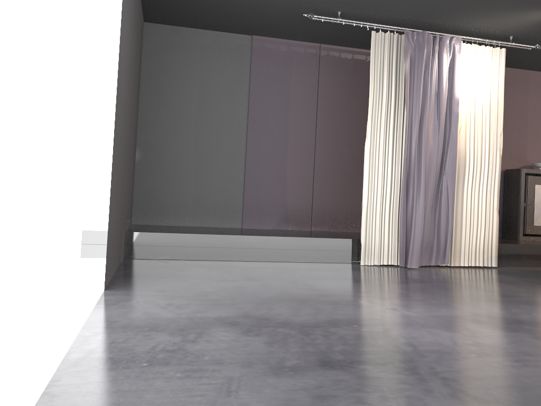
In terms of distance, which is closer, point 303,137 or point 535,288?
point 535,288

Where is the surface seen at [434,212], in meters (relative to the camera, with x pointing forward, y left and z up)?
(5.79, -2.02, -0.41)

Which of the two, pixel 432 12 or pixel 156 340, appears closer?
pixel 156 340

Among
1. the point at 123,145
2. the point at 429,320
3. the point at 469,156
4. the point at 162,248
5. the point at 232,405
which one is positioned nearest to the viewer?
the point at 232,405

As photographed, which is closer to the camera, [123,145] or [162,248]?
[123,145]

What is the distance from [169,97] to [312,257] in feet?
9.36

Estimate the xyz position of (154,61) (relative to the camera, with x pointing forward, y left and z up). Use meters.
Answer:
(6.27, 1.55, 1.59)

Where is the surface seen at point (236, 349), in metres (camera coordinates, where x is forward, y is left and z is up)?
(2.39, 0.17, -0.87)

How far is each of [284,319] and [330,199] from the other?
12.7ft

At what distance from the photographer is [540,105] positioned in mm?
7567

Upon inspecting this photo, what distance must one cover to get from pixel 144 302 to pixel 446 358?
1.98m

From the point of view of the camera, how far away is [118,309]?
304 cm

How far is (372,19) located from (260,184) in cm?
259

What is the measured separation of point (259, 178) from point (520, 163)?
4.25m

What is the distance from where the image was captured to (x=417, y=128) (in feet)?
18.4

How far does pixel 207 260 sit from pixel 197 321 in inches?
98.9

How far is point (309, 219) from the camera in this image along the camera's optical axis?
6684mm

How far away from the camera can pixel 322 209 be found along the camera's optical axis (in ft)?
22.1

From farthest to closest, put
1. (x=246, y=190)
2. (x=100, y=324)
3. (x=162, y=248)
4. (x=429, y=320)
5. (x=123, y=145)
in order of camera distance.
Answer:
1. (x=246, y=190)
2. (x=162, y=248)
3. (x=123, y=145)
4. (x=429, y=320)
5. (x=100, y=324)

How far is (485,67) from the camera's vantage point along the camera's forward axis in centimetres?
604

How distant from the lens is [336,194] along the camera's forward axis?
22.2 feet

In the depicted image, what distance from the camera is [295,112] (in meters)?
6.67

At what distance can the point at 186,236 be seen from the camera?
5316 millimetres
